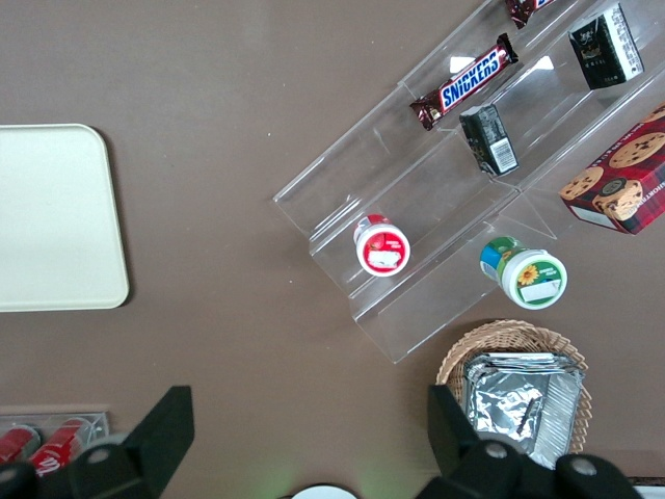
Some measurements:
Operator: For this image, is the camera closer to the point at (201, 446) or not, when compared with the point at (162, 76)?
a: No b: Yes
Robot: a
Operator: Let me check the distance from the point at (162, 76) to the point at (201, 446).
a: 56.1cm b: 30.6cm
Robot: a
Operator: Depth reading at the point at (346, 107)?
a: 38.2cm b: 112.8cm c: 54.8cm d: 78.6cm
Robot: c
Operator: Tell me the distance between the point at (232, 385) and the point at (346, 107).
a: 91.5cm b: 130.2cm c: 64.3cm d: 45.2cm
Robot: d
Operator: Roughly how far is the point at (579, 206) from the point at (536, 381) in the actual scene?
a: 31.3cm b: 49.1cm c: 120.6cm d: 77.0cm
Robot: a
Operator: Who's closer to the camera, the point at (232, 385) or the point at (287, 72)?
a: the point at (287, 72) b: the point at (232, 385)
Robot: a
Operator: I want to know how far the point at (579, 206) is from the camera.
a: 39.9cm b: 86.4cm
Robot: a
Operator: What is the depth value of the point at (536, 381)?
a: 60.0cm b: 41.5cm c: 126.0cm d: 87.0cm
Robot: a
